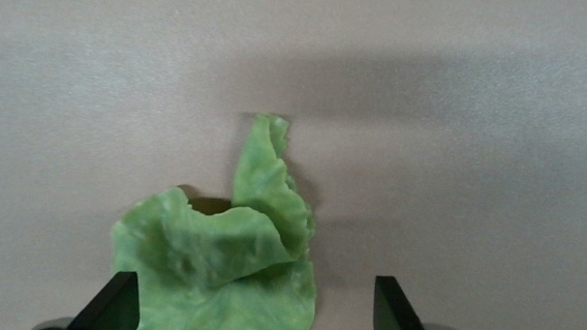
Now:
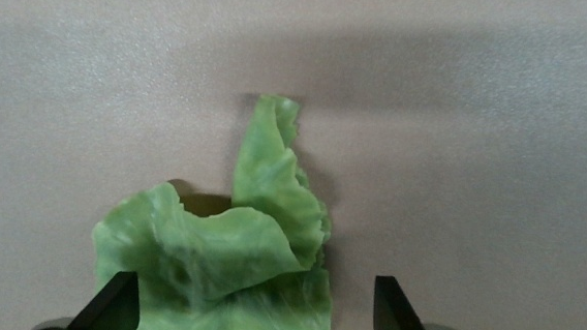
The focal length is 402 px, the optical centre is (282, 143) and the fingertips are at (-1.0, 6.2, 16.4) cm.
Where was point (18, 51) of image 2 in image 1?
[51, 74]
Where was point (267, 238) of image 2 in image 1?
[261, 233]
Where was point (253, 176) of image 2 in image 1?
[250, 181]
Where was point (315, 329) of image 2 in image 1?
[302, 312]
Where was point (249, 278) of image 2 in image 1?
[246, 268]
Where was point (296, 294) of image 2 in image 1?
[285, 282]
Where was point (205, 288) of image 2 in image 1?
[208, 276]
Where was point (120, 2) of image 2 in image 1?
[139, 36]
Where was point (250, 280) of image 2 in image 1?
[247, 270]
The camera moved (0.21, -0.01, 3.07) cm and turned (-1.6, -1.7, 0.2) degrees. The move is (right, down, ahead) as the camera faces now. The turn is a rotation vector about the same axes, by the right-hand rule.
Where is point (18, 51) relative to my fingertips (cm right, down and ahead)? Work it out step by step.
Same point in image 1: (51, 74)
Lens distortion: small
Without the rotation = (51, 74) rotated by (1.6, 1.7, -0.2) degrees = (65, 64)
Parallax in x = 65 − 18 = 47 px
Pixels from centre = 65 − 282 = -217 px
Depth = (focal length × move right − pixels from centre × move ahead) ÷ parallax = (402 × 0.21 − (-217) × 3.07) ÷ 47 = (84.42 − (-666.19)) ÷ 47 = 750.61 ÷ 47 = 16.0 cm
Right of the camera ≈ -10.7 cm
Down from the camera ≈ -3.7 cm
From the fingertips = (right, down, depth) − fingertips = (-10.7, -3.7, 16.0) − (-1.0, 6.2, 16.4) = (-9.7, -9.9, -0.4) cm
Would the fingertips close on that exact spot? no
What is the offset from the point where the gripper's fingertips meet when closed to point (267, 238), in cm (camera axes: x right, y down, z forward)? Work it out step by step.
Same point in image 1: (261, 233)
Lens distortion: small
Without the rotation = (261, 233) rotated by (1.6, 1.7, -0.2) degrees = (273, 221)
Parallax in y = 221 − 238 = -17 px
Pixels from centre = 221 − 143 = 78 px
Depth = (focal length × move down − pixels from centre × move ahead) ÷ parallax = (402 × (-0.01) − 78 × 3.07) ÷ (-17) = (-4.02 − 239.46) ÷ (-17) = -243.48 ÷ (-17) = 14.3 cm
Right of the camera = (x − centre x) × depth ÷ focal length = (267 − 282) × 14.3 ÷ 402 = -0.5 cm
Down from the camera = (y − centre y) × depth ÷ focal length = (238 − 143) × 14.3 ÷ 402 = 3.4 cm
From the fingertips = (right, down, depth) − fingertips = (-0.5, 3.4, 14.3) − (-1.0, 6.2, 16.4) = (0.5, -2.8, -2.1) cm
Would the fingertips close on that exact spot? no
